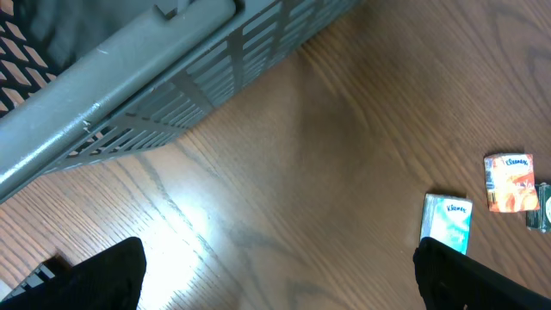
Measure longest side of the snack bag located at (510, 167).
74 mm
